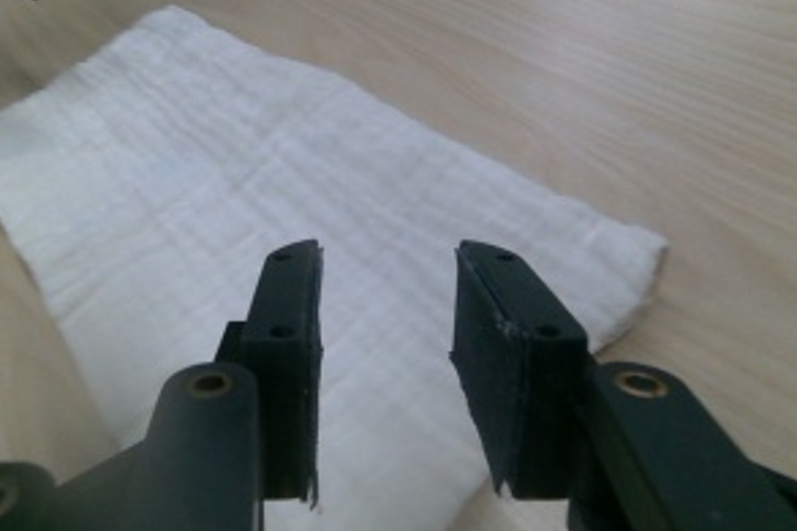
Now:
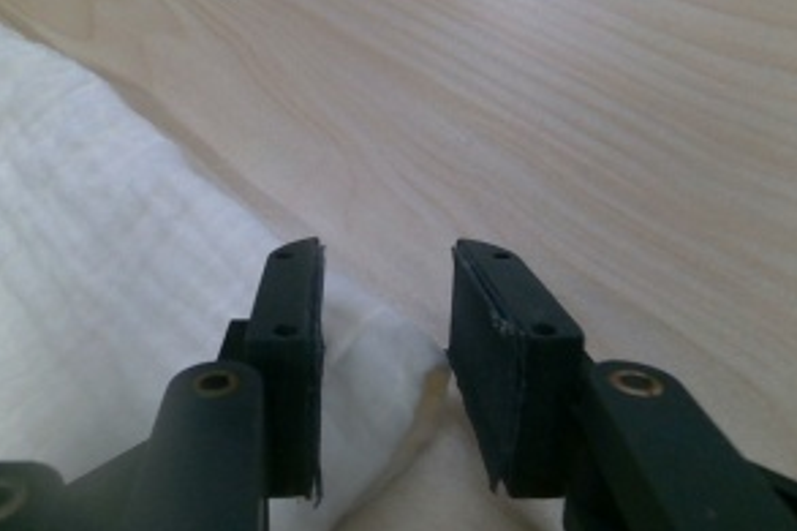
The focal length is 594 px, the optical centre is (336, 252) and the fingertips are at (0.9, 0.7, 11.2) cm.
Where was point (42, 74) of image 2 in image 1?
[316, 80]
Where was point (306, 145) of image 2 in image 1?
[507, 131]
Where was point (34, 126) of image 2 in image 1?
[314, 114]
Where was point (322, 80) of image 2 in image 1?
[511, 90]
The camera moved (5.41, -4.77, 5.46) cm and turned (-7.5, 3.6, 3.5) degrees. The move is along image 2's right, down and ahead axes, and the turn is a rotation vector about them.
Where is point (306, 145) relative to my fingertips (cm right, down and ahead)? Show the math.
In image 1: (507, 131)
Lens distortion: small
Corrected for the turn = (507, 131) rotated by (7.5, -3.6, -3.5) degrees = (463, 41)
Shift in x = 463 - 306 = 157 px
Pixels from centre = 463 - 336 = 127 px
Depth = (focal length × move right - pixels from centre × move ahead) / shift = (594 × 5.41 - 127 × 5.46) / 157 = (3213.54 - 693.42) / 157 = 2520.12 / 157 = 16.1 cm
Right of the camera = (x - centre x) × depth / focal length = (306 - 336) × 16.1 / 594 = -0.8 cm
Down from the camera = (y - centre y) × depth / focal length = (145 - 252) × 16.1 / 594 = -2.9 cm
Offset = (right, down, depth) - fingertips = (-0.8, -2.9, 16.1) - (0.9, 0.7, 11.2) = (-1.7, -3.6, 4.9) cm
Is that point where the fingertips would close? no
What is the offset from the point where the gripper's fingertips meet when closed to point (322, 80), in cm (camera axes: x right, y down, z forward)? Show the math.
In image 1: (511, 90)
Lens distortion: small
Corrected for the turn = (511, 90) rotated by (7.5, -3.6, -3.5) degrees = (465, -3)
Shift in x = 465 - 322 = 143 px
Pixels from centre = 465 - 336 = 129 px
Depth = (focal length × move right - pixels from centre × move ahead) / shift = (594 × 5.41 - 129 × 5.46) / 143 = (3213.54 - 704.34) / 143 = 2509.2 / 143 = 17.5 cm
Right of the camera = (x - centre x) × depth / focal length = (322 - 336) × 17.5 / 594 = -0.4 cm
Down from the camera = (y - centre y) × depth / focal length = (80 - 252) × 17.5 / 594 = -5.1 cm
Offset = (right, down, depth) - fingertips = (-0.4, -5.1, 17.5) - (0.9, 0.7, 11.2) = (-1.3, -5.8, 6.3) cm
Is that point where the fingertips would close? no
